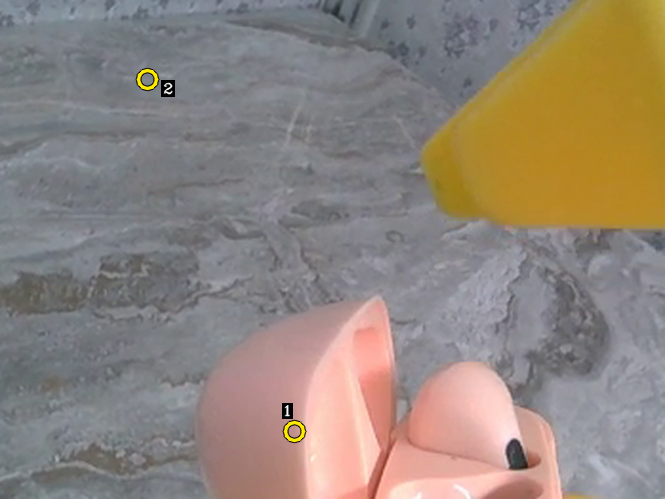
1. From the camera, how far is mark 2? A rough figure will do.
~54 cm
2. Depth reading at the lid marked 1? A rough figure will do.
~6 cm
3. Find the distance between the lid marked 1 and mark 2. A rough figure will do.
~51 cm
